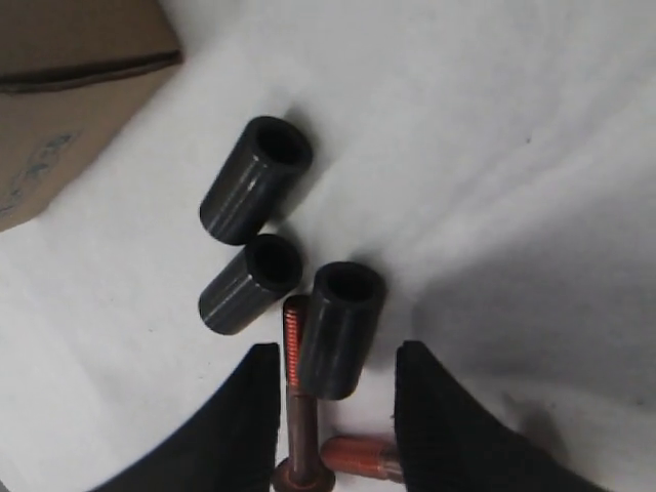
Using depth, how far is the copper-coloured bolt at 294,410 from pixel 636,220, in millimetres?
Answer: 105 mm.
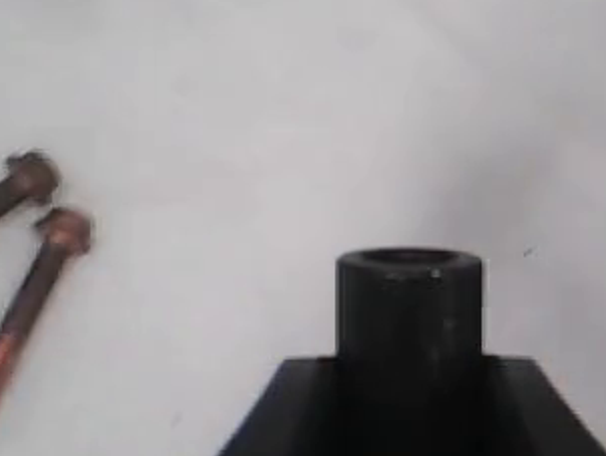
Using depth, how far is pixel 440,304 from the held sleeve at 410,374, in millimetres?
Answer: 8 mm.
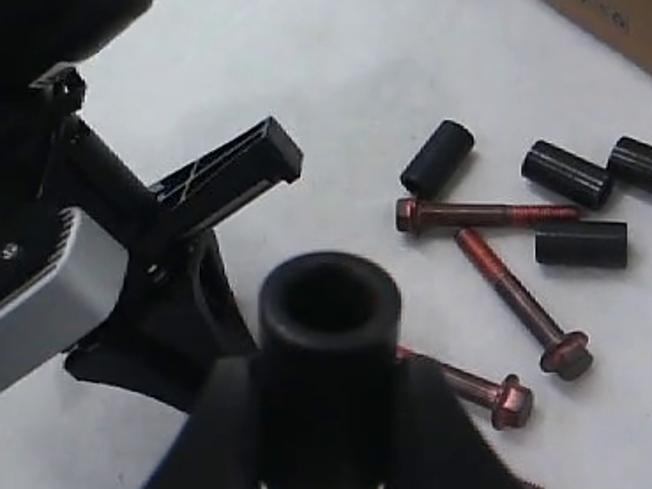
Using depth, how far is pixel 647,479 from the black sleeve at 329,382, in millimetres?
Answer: 249 mm.
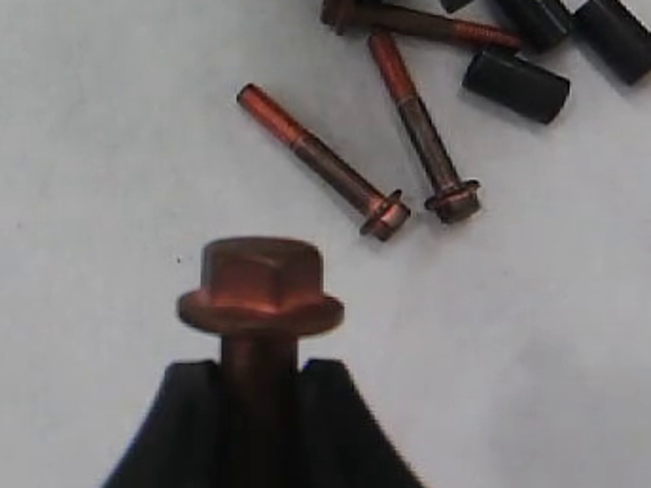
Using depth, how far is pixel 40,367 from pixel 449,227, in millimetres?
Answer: 150 mm.
